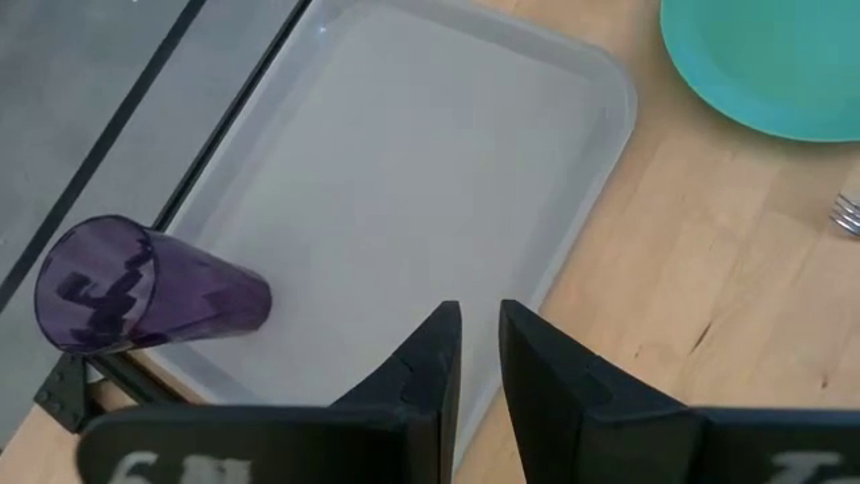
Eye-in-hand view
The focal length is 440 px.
The purple cup — how far ahead of the fingertips along the approach axis?
around 188 mm
With a tolerance of 30 mm, is the gripper pointed at the tray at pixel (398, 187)? Yes or no?
no
Estimate depth: the tray.
around 429 mm
Should the TCP slide left or right to align with the purple cup?
left
